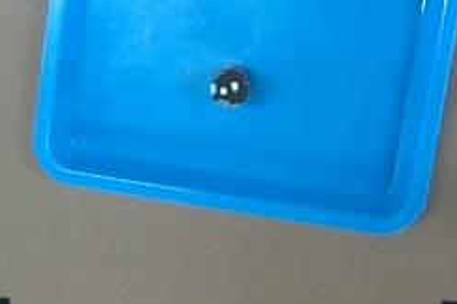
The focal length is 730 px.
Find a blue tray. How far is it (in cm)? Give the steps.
Location: (69, 41)
Edge pixels: (46, 20), (446, 82)
Apparent size = √((446 - 46)² + (82 - 20)²) = 405 px
Actual size ≈ 33.4 cm
Depth = focal length · actual size / apparent size = 730 · 33.4 / 405 = 60.2 cm
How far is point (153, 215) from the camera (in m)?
0.640
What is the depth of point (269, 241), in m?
0.640
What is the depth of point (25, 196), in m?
0.641
